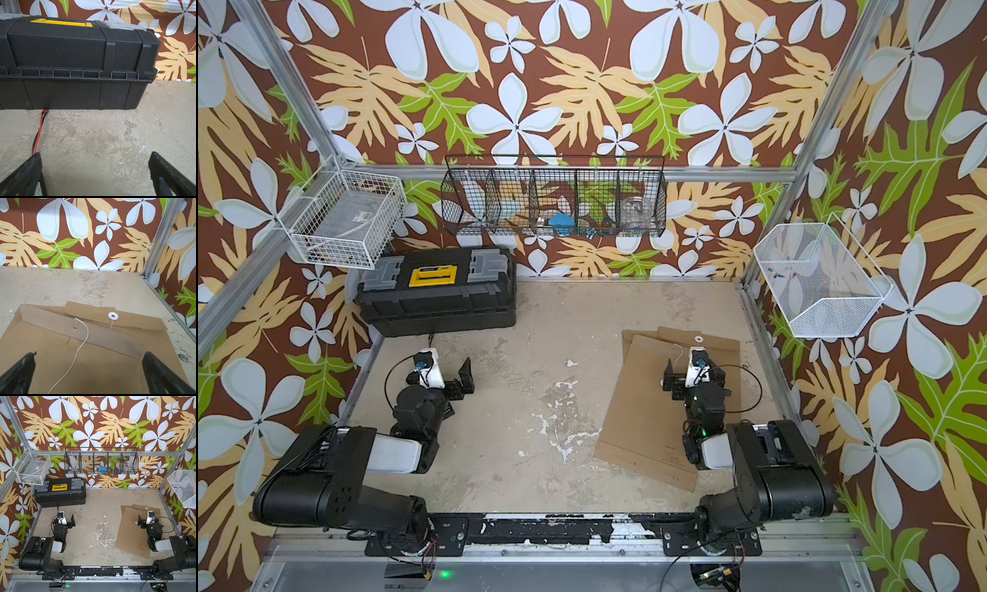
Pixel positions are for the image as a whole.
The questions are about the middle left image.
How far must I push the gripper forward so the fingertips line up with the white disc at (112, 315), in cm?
Something like 15.7 cm.
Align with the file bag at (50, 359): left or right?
For the file bag at (50, 359), it's left.
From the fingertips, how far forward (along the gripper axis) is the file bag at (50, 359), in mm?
57 mm forward.
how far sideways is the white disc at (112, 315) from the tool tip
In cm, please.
That's 5.8 cm to the right.
